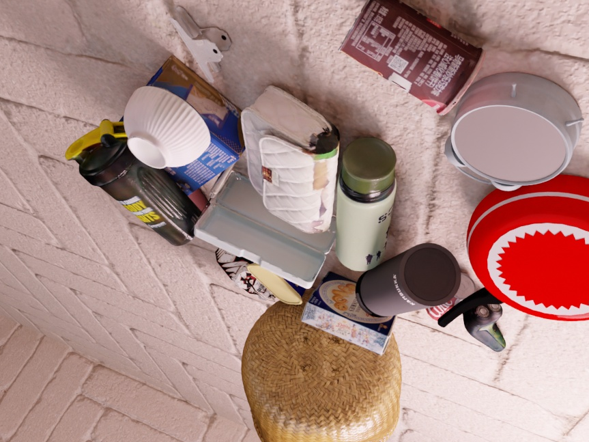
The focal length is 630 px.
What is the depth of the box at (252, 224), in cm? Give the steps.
Edges: (209, 201), (325, 259)
Real size across the view ≈ 19.8 cm
Size in the image = √((325 - 209)² + (259 - 201)²) = 130 px
Distance from the camera = focal length × real size / size in the image = 630 × 19.8 / 130 = 96.0 cm
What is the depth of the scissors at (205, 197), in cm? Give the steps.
Edges: (230, 165), (190, 235)
Real size across the view ≈ 11.7 cm
Size in the image = √((230 - 190)² + (235 - 165)²) = 81 px
Distance from the camera = focal length × real size / size in the image = 630 × 11.7 / 81 = 91.0 cm
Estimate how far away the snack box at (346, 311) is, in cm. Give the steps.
Edges: (308, 299), (391, 334)
Real size across the view ≈ 15.3 cm
Size in the image = √((391 - 308)² + (334 - 299)²) = 90 px
Distance from the camera = focal length × real size / size in the image = 630 × 15.3 / 90 = 107.1 cm
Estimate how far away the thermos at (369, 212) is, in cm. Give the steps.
Edges: (370, 136), (359, 271)
Real size across the view ≈ 18.5 cm
Size in the image = √((370 - 359)² + (271 - 136)²) = 135 px
Distance from the camera = focal length × real size / size in the image = 630 × 18.5 / 135 = 86.3 cm
